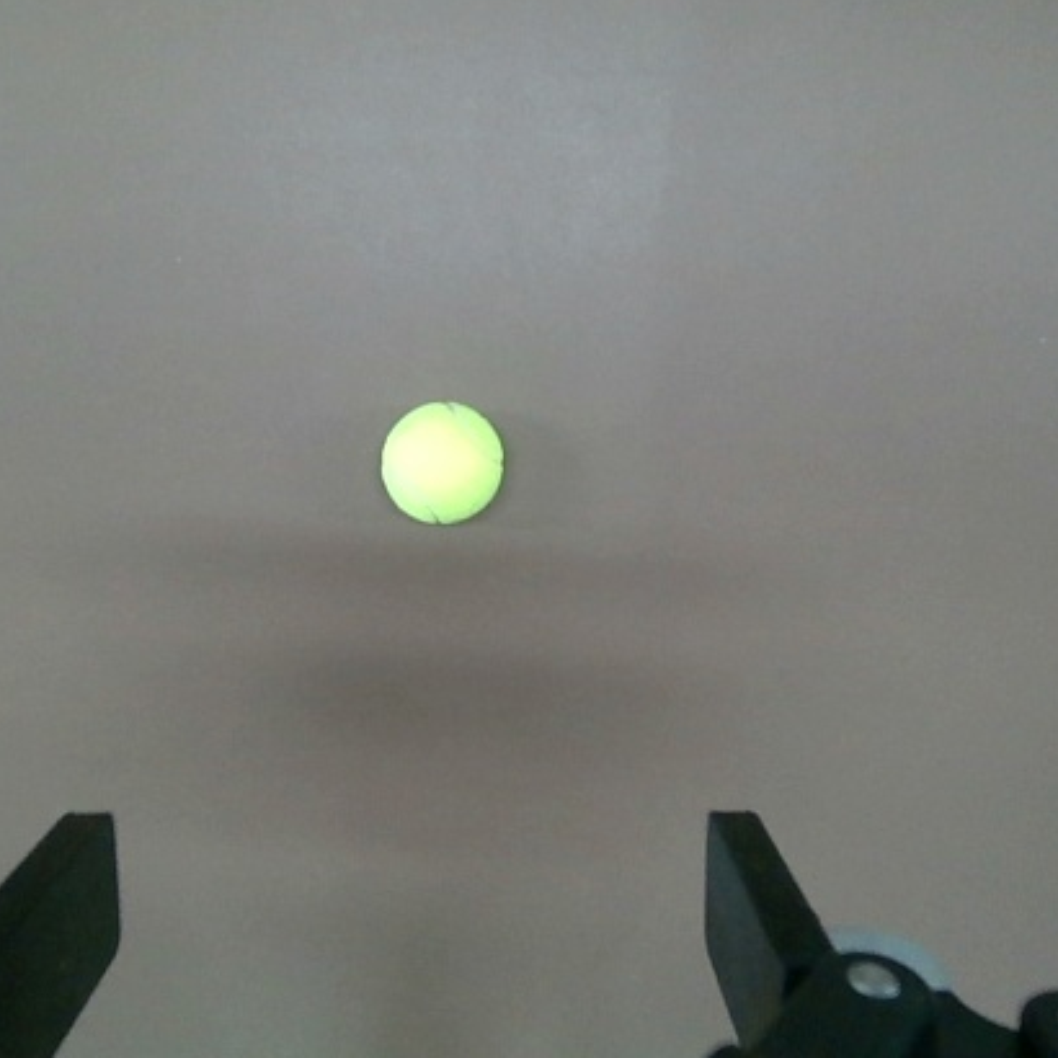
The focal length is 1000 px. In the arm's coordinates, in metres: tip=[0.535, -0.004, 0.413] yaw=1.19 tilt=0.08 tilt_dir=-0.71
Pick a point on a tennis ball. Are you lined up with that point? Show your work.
Tennis ball: at (445, 452)
Going straight down, the gripper lands at: (476, 455)
Offset right in the picture ≈ -0.016 m
Offset up in the picture ≈ 0.002 m
Picture right, in the arm's axes = (cos(yaw), sin(yaw)) = (cos(1.19), sin(1.19)) = (0.372, 0.928)
Picture up, in the arm's axes = (-sin(yaw), cos(yaw)) = (-0.928, 0.372)
Move = offset right · picture right + offset up · picture up = -0.016 · (0.372, 0.928) + 0.002 · (-0.928, 0.372) = (-0.008, -0.014) m
Target = tip + move = (0.535, -0.004) + (-0.008, -0.014) = (0.527, -0.018) m
Distance to move = √((-0.008)² + (-0.014)²) = 0.016 m
Lined up (within 0.02 m)? 0.016 < 0.02, so yes
